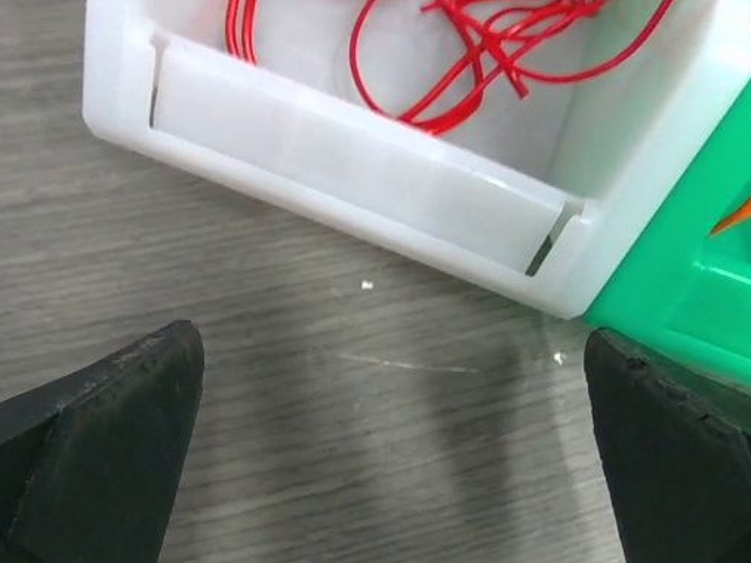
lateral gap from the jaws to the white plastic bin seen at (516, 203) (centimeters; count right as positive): 2.5
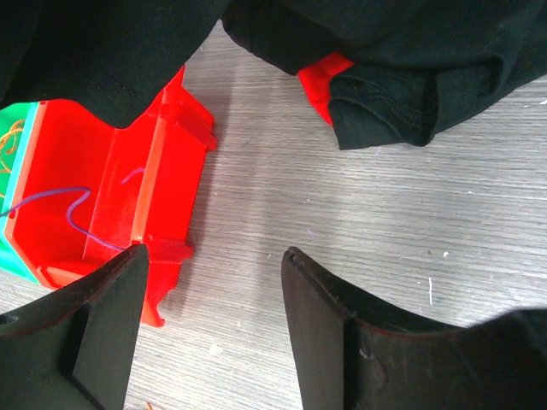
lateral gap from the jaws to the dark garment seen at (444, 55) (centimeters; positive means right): 13.4
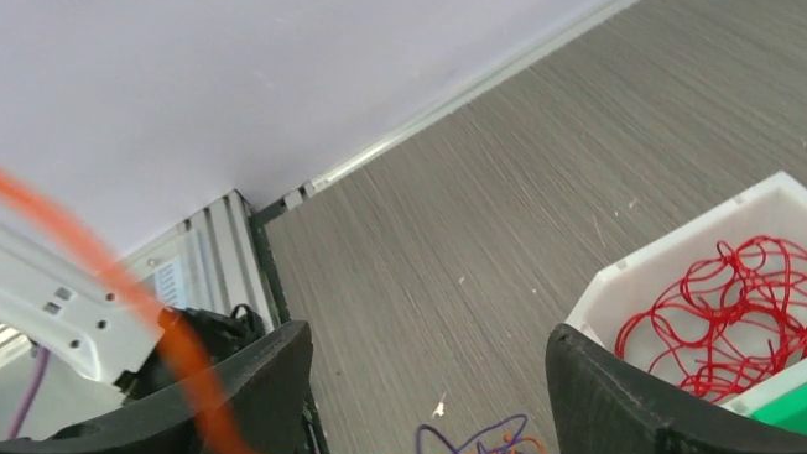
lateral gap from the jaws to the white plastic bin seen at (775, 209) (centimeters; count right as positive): 22.9
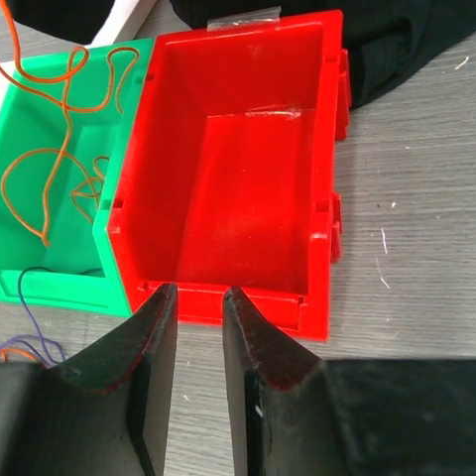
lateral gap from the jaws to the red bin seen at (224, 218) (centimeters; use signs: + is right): 1.7
